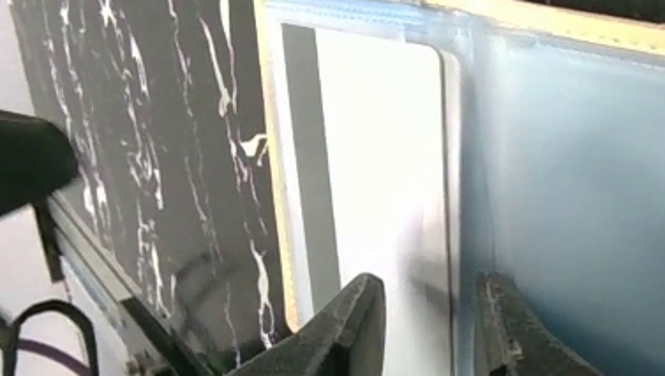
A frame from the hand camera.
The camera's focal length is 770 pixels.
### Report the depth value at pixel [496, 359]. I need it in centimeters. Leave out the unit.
9.9

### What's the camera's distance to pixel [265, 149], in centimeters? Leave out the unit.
23.7

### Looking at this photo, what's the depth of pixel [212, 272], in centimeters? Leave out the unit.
31.6

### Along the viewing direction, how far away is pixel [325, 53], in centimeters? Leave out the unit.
16.8

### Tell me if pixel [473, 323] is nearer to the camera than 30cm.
yes

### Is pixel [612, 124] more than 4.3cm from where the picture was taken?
yes

